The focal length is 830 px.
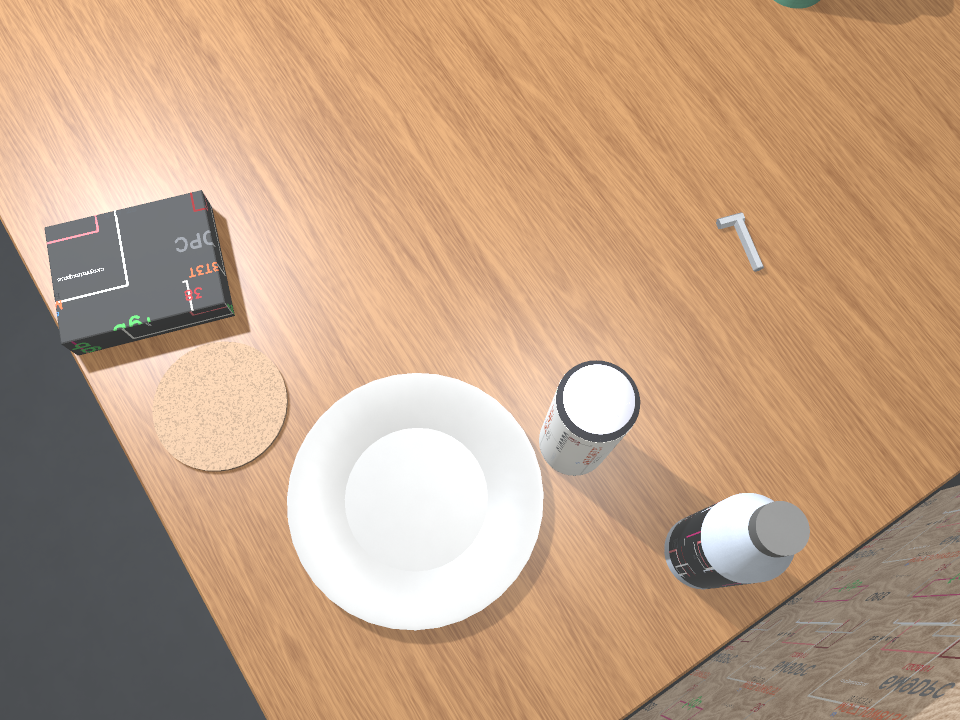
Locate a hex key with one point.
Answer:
[743, 236]

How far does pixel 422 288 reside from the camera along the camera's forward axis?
26.87 inches

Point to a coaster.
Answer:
(220, 406)

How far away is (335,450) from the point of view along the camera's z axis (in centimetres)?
63.1

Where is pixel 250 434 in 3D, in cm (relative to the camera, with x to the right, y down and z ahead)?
(-17.6, 5.7, 64.0)

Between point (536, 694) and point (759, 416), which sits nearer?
point (536, 694)

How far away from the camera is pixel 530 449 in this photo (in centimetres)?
62.9

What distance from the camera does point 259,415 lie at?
0.644 meters

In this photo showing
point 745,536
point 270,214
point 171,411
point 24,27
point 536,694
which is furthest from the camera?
point 24,27

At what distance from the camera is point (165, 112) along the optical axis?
0.728 meters

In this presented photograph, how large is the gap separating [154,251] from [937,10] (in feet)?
2.400

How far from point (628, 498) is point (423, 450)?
0.527 ft

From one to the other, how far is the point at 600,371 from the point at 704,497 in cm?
17.6

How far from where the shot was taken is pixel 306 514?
61.4 cm

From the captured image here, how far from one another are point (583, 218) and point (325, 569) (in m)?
0.351

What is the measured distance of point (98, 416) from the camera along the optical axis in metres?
1.608

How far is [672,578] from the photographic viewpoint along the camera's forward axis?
2.024 ft

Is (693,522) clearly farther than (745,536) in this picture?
Yes

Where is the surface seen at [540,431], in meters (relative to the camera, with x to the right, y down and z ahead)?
(0.047, 0.055, 0.640)
